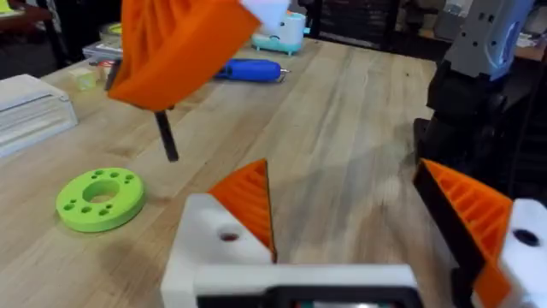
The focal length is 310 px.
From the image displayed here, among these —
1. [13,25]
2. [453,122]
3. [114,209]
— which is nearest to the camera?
[114,209]

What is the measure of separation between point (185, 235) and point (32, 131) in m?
0.446

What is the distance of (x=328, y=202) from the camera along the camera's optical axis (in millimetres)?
395

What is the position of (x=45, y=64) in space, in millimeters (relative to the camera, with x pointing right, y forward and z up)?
(-1958, 2701, 803)

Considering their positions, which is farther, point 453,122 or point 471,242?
point 453,122

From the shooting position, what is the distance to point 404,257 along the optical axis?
0.338 meters

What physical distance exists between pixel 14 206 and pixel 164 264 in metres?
0.194

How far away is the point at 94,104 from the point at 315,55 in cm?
54.8

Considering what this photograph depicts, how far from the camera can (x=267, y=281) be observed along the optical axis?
0.101m

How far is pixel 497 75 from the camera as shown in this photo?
0.385m

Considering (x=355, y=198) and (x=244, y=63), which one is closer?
(x=355, y=198)

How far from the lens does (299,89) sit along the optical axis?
0.653 m

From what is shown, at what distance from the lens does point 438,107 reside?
1.410 feet

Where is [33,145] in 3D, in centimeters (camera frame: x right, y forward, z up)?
(-33.3, 43.6, 1.7)

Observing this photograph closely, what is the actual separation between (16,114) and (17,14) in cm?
113.5

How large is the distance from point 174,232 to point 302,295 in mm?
272

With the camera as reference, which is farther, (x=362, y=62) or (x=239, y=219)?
(x=362, y=62)

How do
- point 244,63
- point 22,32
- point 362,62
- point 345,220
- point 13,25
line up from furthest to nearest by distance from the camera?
1. point 22,32
2. point 13,25
3. point 362,62
4. point 244,63
5. point 345,220

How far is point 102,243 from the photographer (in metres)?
0.319

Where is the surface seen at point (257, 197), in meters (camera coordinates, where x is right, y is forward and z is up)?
(-0.007, 0.155, -0.020)

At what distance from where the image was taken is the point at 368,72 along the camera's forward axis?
30.26 inches

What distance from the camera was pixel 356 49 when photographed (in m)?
0.904

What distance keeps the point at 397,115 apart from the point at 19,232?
1.956 feet
